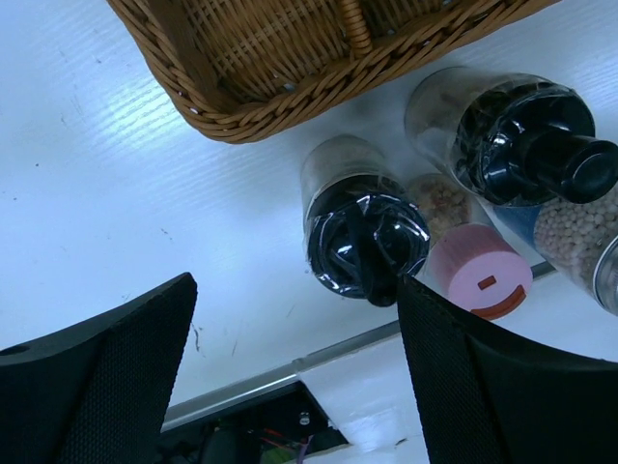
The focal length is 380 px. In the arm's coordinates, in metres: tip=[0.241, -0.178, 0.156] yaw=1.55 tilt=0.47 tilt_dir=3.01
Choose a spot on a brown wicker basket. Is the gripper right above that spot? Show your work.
Brown wicker basket: at (247, 68)
Where the gripper would land: (291, 177)
Gap right in the image ≈ -0.028 m
Gap up in the image ≈ 0.075 m
Image right, in the arm's axes = (cos(yaw), sin(yaw)) = (cos(1.55), sin(1.55)) = (0.021, 1.000)
Image up, in the arm's axes = (-sin(yaw), cos(yaw)) = (-1.000, 0.021)
Move = gap right × image right + gap up × image up = -0.028 × (0.021, 1.000) + 0.075 × (-1.000, 0.021) = (-0.076, -0.026) m
Target = tip + move = (0.241, -0.178) + (-0.076, -0.026) = (0.165, -0.204) m
Distance to move = √((-0.076)² + (-0.026)²) = 0.080 m
Lined up (within 0.02 m)? 0.080 ≥ 0.02, so no
